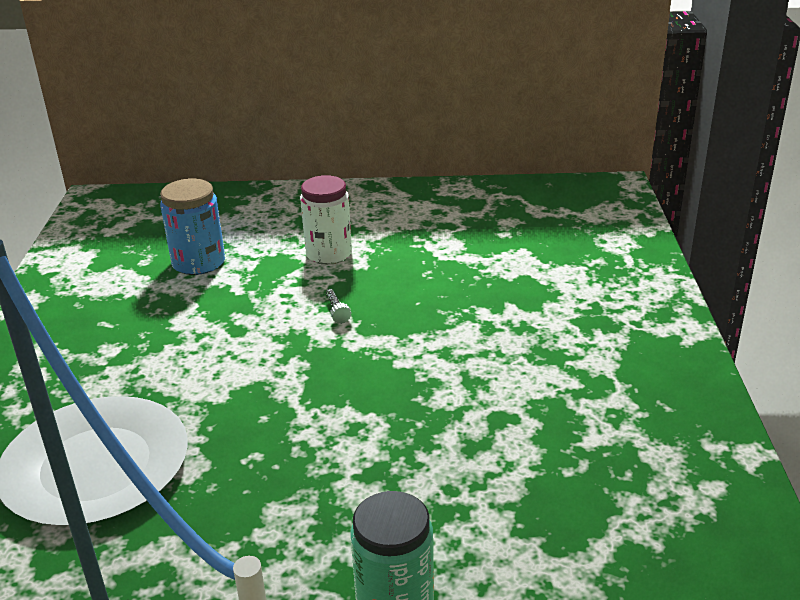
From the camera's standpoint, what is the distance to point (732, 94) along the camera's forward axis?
1.766 metres

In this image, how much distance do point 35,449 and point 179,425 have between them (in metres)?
0.172

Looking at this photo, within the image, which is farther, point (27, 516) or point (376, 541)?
point (27, 516)

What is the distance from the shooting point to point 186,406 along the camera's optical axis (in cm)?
123.1

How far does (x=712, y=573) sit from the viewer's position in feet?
3.217

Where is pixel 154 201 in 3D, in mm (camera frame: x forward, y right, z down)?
(1715, -439, -176)

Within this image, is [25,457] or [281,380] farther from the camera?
[281,380]

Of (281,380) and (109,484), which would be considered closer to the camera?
(109,484)

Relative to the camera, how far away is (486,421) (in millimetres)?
1188

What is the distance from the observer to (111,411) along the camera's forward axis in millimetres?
1209

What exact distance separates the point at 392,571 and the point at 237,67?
1046 mm

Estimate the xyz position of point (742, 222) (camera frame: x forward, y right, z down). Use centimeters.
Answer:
(191.3, 68.3, -15.4)

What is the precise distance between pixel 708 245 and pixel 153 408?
1.215m

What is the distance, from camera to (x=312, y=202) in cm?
145.7

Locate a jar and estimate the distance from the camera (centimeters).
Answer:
(192,226), 144.7 centimeters

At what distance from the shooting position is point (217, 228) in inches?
58.38

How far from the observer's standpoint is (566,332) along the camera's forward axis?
134.1 centimetres

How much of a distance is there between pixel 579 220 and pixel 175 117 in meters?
0.732
